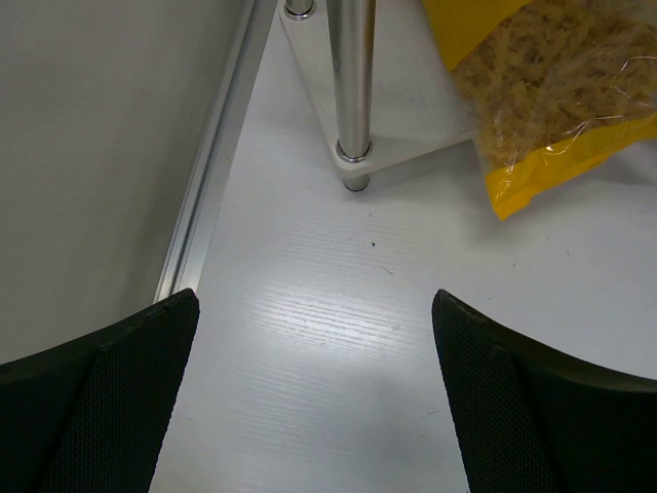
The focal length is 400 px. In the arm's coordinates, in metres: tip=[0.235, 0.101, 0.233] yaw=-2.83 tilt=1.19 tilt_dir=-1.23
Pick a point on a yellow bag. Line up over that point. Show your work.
Yellow bag: at (555, 76)
Spot straight below the gripper: (340, 343)
Offset right in the picture ≈ 0.165 m
Offset up in the picture ≈ 0.182 m
Picture right, in the arm's axes = (cos(yaw), sin(yaw)) = (cos(-2.83), sin(-2.83)) = (-0.952, -0.307)
Picture up, in the arm's axes = (-sin(yaw), cos(yaw)) = (0.307, -0.952)
Move = offset right × picture right + offset up × picture up = 0.165 × (-0.952, -0.307) + 0.182 × (0.307, -0.952) = (-0.101, -0.224) m
Goal = tip + move = (0.235, 0.101) + (-0.101, -0.224) = (0.134, -0.123) m
Distance to move = √((-0.101)² + (-0.224)²) = 0.246 m
Lined up before the move (within 0.02 m)? 0.246 ≥ 0.02, so no
